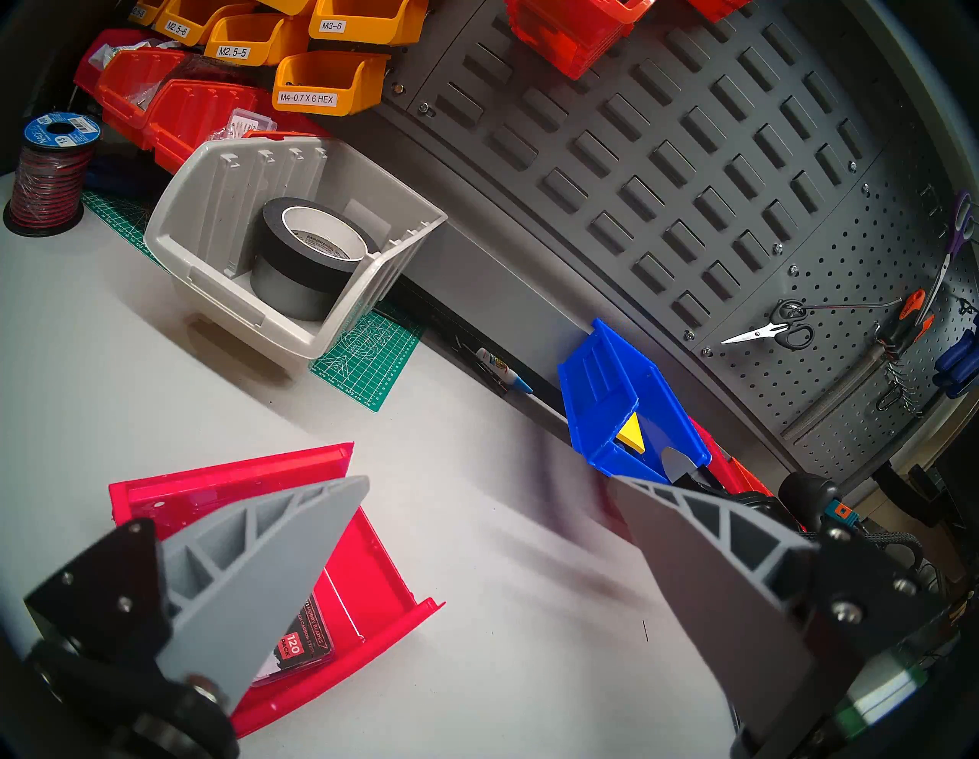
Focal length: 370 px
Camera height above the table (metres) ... 0.24
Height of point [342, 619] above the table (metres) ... 0.00
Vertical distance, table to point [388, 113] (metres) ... 0.21
